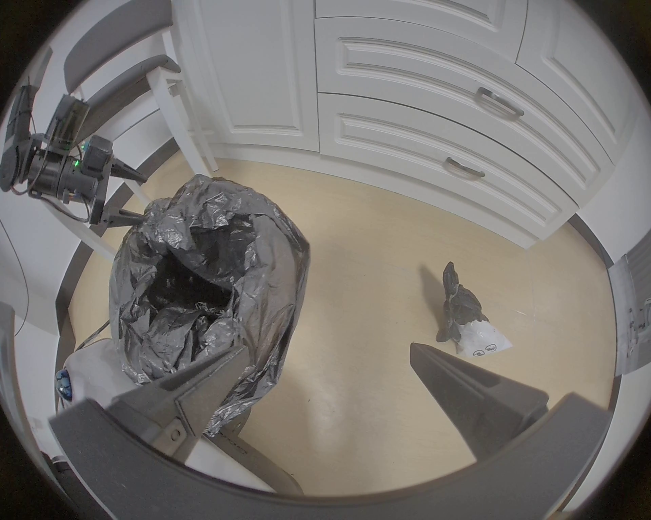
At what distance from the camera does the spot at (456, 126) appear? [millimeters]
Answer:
~271 millimeters
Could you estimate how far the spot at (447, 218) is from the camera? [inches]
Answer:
~18.6 inches
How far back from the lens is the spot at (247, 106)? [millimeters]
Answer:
~402 millimeters
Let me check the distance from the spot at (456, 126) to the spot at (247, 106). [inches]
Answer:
~22.6 inches
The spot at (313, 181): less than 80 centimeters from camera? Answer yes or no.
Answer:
Yes
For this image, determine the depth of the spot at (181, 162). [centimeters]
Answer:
~68.6 centimeters
